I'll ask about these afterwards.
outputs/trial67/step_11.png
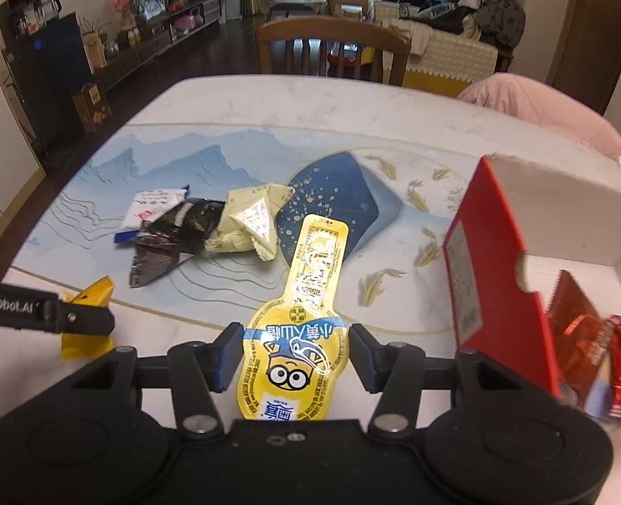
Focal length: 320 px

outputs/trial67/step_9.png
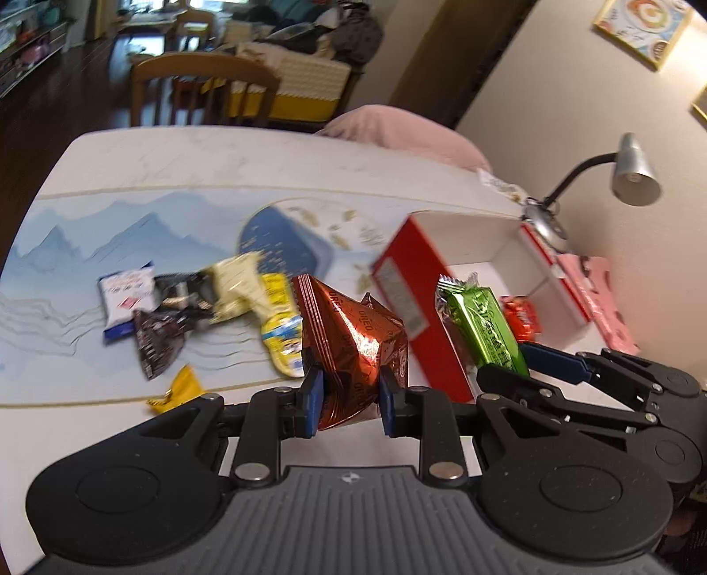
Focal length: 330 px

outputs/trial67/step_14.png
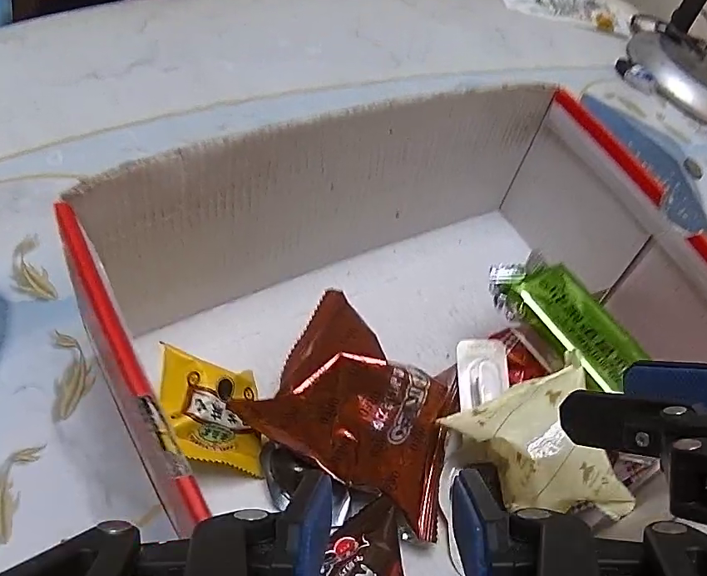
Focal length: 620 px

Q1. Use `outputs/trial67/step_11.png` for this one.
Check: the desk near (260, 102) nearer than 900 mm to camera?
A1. yes

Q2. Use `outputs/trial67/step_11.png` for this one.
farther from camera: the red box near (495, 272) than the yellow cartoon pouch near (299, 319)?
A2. yes

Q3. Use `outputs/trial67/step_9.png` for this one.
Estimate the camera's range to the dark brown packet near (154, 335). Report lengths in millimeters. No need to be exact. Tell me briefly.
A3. 243 mm.

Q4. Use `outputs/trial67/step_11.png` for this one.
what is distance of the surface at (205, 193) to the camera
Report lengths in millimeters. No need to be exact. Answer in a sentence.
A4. I'd estimate 338 mm.

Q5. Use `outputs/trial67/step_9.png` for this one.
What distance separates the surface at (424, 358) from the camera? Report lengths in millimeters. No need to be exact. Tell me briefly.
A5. Close to 371 mm.

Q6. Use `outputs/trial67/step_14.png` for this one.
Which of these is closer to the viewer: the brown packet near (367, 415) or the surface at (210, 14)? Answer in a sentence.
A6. It's the brown packet near (367, 415).

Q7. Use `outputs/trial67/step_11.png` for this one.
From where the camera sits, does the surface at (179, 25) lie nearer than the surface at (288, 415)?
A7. no

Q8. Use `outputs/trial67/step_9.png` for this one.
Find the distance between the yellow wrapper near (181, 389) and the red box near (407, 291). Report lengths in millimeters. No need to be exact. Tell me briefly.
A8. Approximately 262 mm.

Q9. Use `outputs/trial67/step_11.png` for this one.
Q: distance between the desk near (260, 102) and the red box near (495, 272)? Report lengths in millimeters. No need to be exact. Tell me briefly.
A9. About 421 mm.

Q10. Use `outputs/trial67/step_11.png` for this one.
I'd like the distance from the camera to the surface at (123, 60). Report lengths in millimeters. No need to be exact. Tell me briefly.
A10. 1974 mm from the camera.

